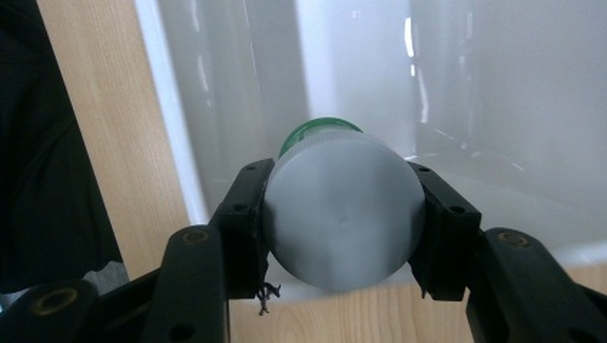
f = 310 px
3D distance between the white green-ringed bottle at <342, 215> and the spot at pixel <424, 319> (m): 0.26
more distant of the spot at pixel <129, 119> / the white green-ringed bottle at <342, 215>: spot at pixel <129, 119>
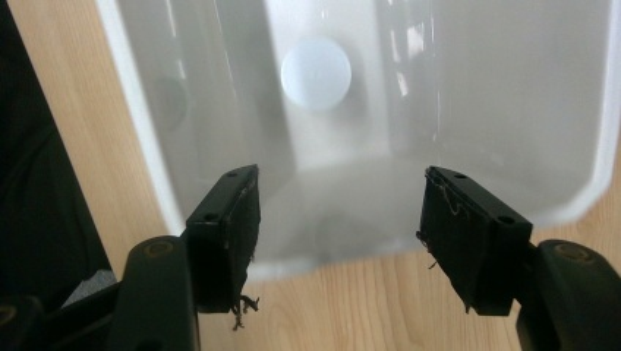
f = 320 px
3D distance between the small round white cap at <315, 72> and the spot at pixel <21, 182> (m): 0.28
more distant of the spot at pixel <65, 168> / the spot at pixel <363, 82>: spot at pixel <65, 168>
